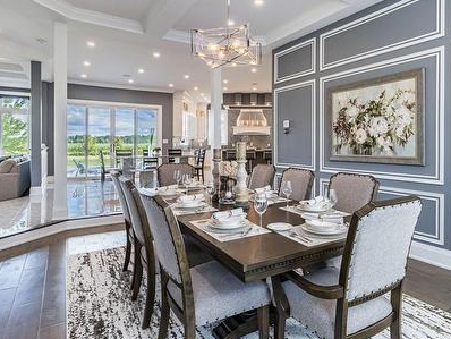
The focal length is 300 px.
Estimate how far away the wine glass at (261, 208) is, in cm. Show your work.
Opposite edges: (260, 194), (262, 226)
Physical span ≈ 19.3 cm
Span in the image = √((262 − 260)² + (226 − 194)²) = 32 px
Distance from the camera = focal length × physical span ÷ span in the image = 300 × 19.3 ÷ 32 = 180.9 cm
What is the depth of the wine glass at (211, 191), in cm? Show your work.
Opposite edges: (209, 182), (213, 203)
Physical span ≈ 19.5 cm
Span in the image = √((213 − 209)² + (203 − 182)²) = 21 px
Distance from the camera = focal length × physical span ÷ span in the image = 300 × 19.5 ÷ 21 = 278.6 cm
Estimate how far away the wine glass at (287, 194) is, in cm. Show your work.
Opposite edges: (286, 181), (288, 206)
Physical span ≈ 21.2 cm
Span in the image = √((288 − 286)² + (206 − 181)²) = 25 px
Distance from the camera = focal length × physical span ÷ span in the image = 300 × 21.2 ÷ 25 = 254.4 cm
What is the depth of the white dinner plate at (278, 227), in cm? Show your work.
Opposite edges: (266, 226), (292, 226)
Physical span ≈ 16.2 cm
Span in the image = 292 − 266 = 26 px
Distance from the camera = focal length × physical span ÷ span in the image = 300 × 16.2 ÷ 26 = 186.9 cm
